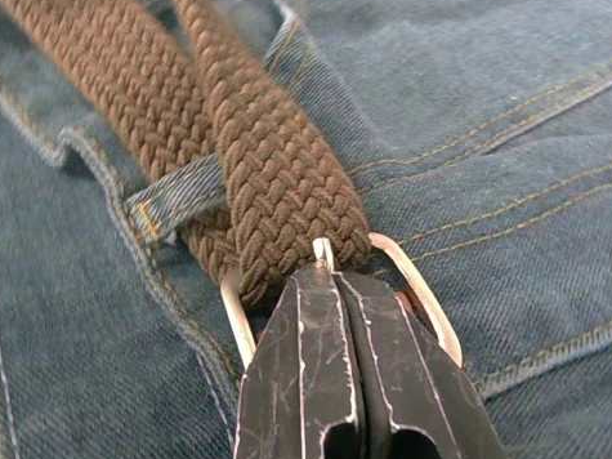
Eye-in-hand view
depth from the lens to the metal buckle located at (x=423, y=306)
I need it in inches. It's about 4.1 inches away.
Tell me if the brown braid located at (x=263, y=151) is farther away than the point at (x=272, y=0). no
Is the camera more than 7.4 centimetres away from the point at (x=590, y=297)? yes
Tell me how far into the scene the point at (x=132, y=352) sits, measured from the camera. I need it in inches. Estimated at 4.2 inches.
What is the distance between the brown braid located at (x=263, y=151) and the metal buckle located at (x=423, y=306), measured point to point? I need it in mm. Roughly 47 millimetres.
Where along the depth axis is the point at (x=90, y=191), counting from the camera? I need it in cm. Close to 13.2 centimetres.
